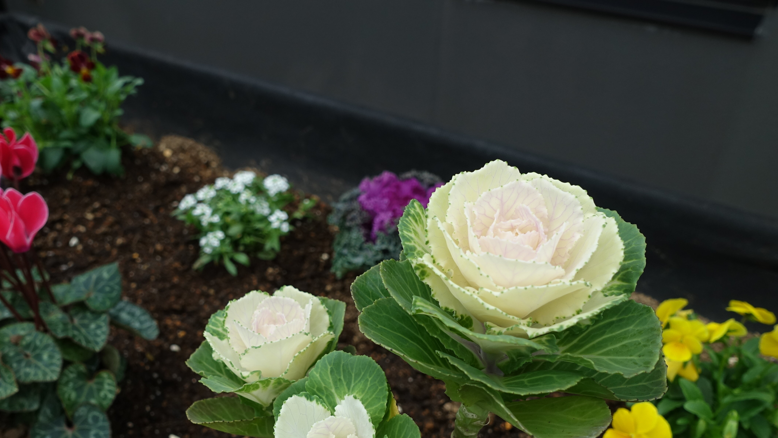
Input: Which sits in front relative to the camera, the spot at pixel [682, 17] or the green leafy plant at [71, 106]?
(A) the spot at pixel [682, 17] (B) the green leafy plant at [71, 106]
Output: (A) the spot at pixel [682, 17]
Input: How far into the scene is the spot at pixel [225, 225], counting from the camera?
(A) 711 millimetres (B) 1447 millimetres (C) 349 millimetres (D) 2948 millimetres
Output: (A) 711 millimetres
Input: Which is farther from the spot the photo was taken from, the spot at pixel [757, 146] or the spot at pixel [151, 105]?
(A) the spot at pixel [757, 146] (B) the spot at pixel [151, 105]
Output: (B) the spot at pixel [151, 105]
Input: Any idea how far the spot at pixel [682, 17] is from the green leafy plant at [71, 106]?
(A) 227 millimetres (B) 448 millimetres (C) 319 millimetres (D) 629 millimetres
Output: (D) 629 millimetres
